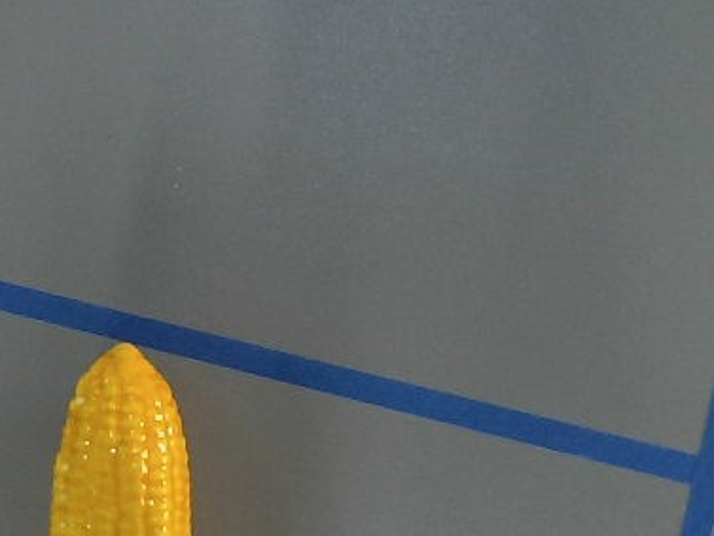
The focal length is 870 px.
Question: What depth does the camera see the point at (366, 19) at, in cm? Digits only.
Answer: 30.7

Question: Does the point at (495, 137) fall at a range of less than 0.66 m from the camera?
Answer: Yes

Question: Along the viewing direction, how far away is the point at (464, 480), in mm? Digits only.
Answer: 300

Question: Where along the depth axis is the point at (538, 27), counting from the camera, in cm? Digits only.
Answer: 31.0

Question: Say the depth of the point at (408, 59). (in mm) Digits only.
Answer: 307

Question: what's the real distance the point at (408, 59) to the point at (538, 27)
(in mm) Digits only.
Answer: 46

